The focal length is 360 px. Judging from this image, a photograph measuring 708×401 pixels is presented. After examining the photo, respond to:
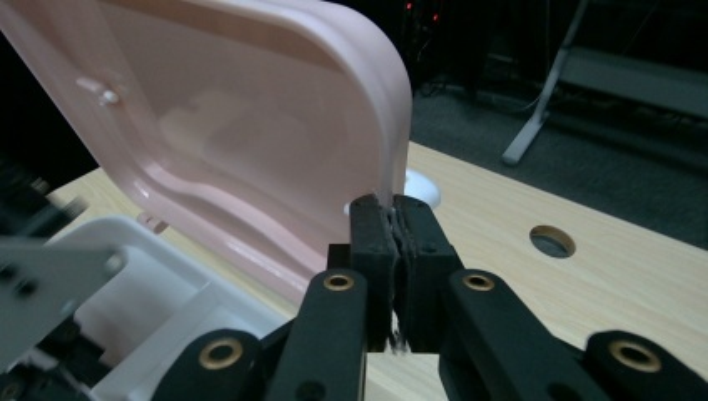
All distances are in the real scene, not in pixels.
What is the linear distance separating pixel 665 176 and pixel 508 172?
2.151 feet

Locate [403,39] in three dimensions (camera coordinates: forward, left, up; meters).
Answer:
(1.789, -0.246, 0.795)

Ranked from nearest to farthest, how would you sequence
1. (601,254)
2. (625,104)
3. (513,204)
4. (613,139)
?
(601,254)
(513,204)
(613,139)
(625,104)

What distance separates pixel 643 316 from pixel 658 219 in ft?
4.215

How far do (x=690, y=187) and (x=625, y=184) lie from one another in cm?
25.4

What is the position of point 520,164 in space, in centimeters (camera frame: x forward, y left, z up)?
(153.7, -70.8, 15.1)

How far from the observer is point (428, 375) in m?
0.302

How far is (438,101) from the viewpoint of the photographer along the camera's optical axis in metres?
1.944

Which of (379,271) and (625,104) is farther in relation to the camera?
(625,104)

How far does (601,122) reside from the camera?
1792mm

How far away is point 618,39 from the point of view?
1518 mm

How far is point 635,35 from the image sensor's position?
1482mm

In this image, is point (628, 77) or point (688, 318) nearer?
point (688, 318)

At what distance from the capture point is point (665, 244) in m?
0.410

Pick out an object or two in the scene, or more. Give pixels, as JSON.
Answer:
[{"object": "lid", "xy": [251, 126]}]

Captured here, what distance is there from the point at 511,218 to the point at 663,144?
177.2 cm

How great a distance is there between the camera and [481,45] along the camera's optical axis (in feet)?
5.931

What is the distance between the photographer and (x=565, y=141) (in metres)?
1.668
